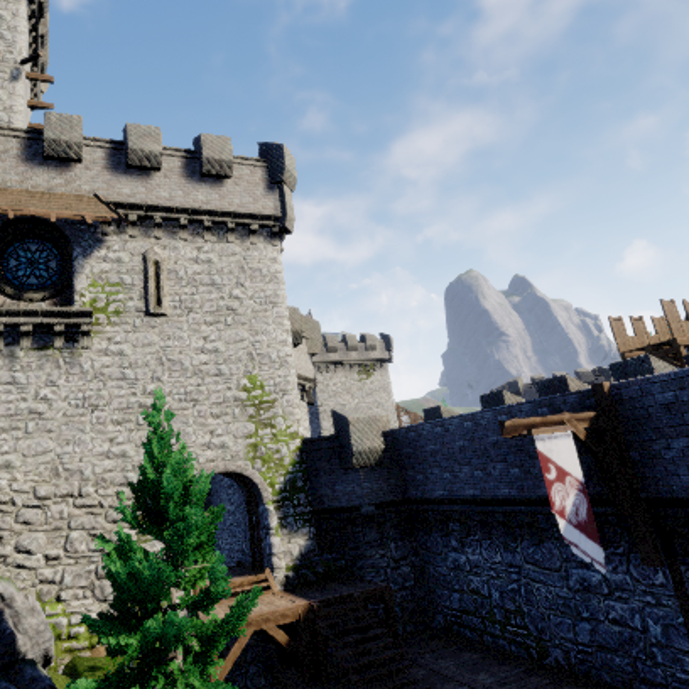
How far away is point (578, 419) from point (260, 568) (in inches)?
489

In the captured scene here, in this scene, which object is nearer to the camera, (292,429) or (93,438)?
(93,438)

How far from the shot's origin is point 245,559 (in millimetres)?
22227

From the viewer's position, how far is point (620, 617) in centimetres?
1465

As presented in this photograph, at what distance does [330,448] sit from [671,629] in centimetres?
1097

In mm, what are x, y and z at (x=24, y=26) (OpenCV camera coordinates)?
(-16830, -16726, 25220)

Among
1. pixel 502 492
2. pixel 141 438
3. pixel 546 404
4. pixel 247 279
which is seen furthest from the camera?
pixel 247 279

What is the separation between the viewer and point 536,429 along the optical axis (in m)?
12.1

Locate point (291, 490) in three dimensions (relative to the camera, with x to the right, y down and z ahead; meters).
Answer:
(-2.11, 5.35, 20.47)

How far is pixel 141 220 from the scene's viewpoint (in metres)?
20.1

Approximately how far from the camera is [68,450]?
55.8 ft

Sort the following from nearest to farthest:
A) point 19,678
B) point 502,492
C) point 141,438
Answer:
point 19,678
point 502,492
point 141,438

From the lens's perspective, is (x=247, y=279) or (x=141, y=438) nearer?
(x=141, y=438)

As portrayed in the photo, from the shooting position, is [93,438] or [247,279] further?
[247,279]

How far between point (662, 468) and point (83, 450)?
1606 cm

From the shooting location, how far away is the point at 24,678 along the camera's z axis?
37.4 ft

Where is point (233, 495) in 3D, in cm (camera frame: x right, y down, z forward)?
(-489, 644, 2344)

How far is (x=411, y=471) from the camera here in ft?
68.3

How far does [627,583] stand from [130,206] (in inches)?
756

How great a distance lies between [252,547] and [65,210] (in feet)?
46.0

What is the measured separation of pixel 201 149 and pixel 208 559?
52.3ft

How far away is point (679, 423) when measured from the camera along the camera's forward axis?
1271 cm

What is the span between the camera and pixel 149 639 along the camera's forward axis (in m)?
9.32
